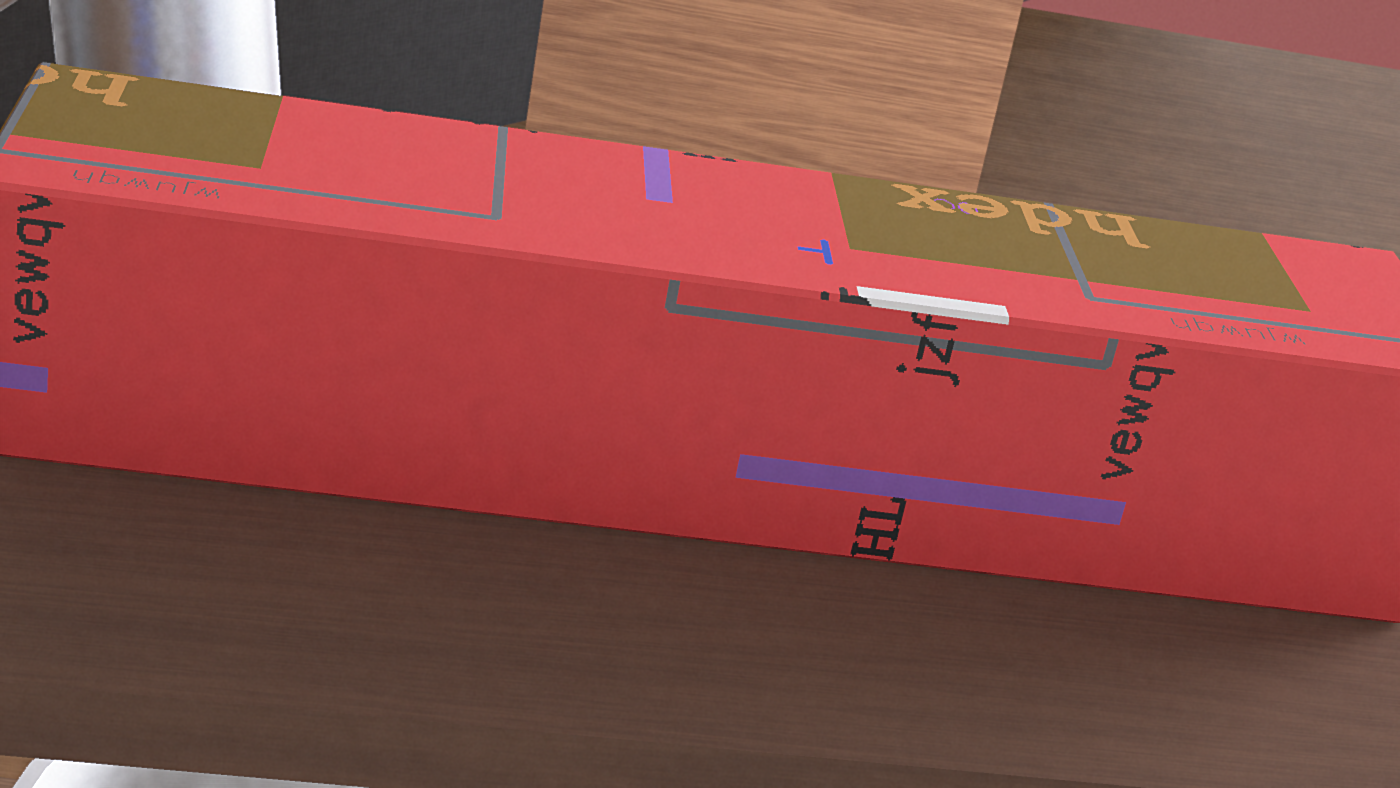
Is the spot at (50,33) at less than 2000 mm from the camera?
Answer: nope
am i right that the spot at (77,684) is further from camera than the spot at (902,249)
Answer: nope
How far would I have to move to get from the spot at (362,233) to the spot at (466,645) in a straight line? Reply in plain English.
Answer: Measured point to point, the spot at (362,233) and the spot at (466,645) are 55 mm apart.
